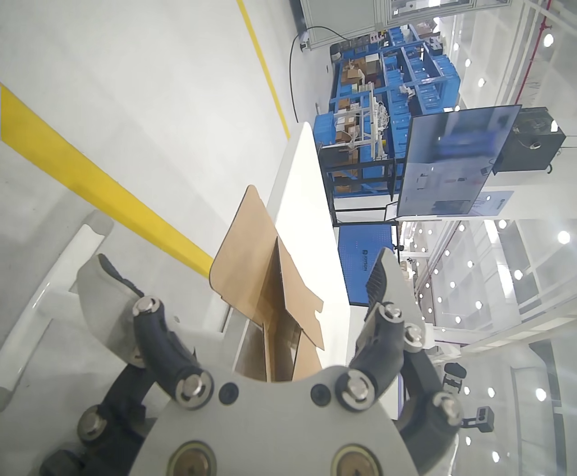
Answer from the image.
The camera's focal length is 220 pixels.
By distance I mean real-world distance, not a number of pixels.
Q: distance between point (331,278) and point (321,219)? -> I get 16.8cm.
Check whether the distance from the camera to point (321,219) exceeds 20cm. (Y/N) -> Y
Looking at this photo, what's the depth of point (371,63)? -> Maybe 410.2cm.
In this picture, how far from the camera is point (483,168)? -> Estimated at 197.6cm.
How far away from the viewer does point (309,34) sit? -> About 213.0cm from the camera.
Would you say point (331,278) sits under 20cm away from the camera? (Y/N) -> N
